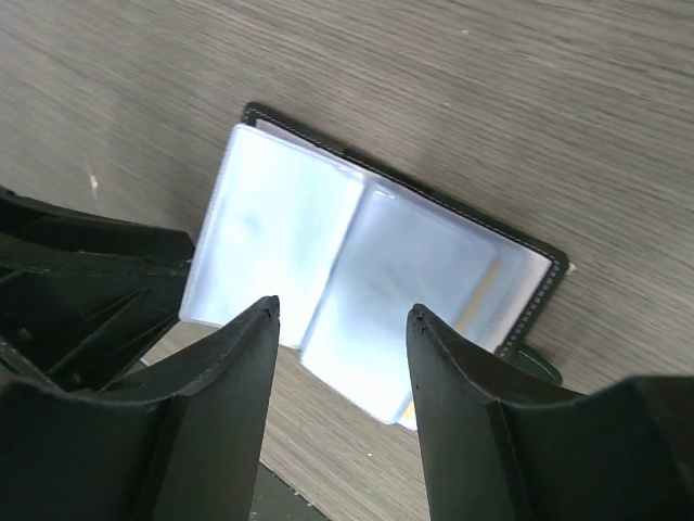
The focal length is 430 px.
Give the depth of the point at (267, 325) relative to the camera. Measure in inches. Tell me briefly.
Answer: About 5.1 inches.
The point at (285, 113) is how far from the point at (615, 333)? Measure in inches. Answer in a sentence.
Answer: I get 6.5 inches.
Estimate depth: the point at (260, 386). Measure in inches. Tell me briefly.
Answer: Estimated at 4.7 inches.
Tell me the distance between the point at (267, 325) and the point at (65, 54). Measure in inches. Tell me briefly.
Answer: ~9.6 inches
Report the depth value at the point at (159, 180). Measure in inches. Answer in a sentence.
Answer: It's 9.6 inches away.
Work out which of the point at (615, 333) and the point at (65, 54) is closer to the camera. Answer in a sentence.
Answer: The point at (615, 333) sits closer.
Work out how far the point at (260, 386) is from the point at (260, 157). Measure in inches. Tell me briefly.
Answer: Approximately 3.9 inches.
